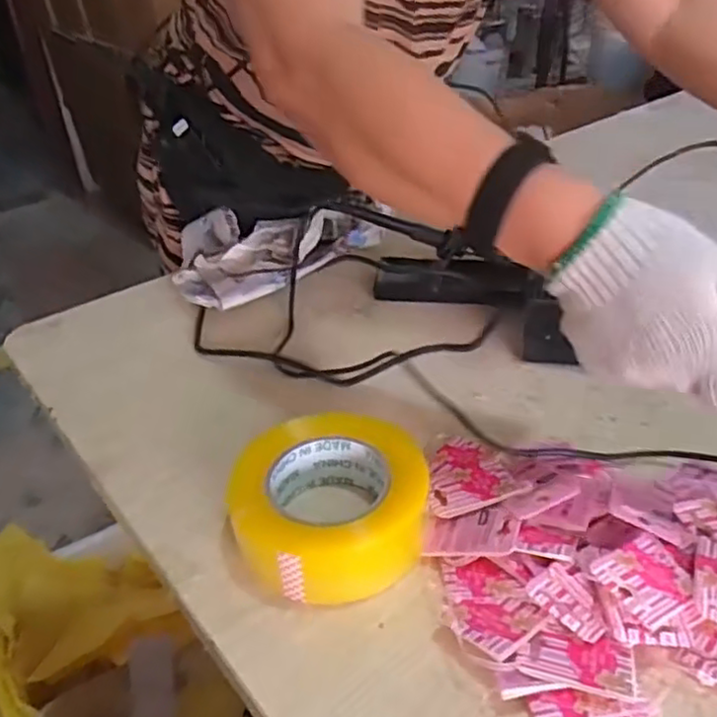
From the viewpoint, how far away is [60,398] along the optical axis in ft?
2.05

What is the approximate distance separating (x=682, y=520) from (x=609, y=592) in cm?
9.4

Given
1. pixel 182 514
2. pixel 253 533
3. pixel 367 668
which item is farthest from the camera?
pixel 182 514

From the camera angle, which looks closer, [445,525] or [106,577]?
[445,525]

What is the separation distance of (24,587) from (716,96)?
1091 mm

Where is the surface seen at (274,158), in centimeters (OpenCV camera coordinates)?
(-10.5, -25.0, 85.6)

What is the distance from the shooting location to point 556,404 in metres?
0.59

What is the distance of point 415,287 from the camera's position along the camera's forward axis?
2.458 feet

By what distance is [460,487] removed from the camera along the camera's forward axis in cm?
48.7

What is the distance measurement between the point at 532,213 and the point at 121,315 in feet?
1.66

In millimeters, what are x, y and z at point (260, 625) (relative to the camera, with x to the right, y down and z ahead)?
(-60, 163, 419)

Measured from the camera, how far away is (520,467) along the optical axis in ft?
1.63

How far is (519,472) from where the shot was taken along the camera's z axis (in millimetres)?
490

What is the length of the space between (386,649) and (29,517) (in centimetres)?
130.4

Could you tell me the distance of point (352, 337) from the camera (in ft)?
2.39

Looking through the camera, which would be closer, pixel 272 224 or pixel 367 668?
pixel 367 668

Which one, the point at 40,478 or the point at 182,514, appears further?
the point at 40,478

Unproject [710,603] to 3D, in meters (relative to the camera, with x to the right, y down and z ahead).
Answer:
(0.201, 0.140, 0.392)

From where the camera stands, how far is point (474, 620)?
39.4 cm

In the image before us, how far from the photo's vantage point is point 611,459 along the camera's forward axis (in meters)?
0.51

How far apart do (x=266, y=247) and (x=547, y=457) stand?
1.451 ft

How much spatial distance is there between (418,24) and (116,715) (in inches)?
37.28

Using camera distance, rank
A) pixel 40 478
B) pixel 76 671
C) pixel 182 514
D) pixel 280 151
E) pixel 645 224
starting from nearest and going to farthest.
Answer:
pixel 645 224
pixel 182 514
pixel 280 151
pixel 76 671
pixel 40 478
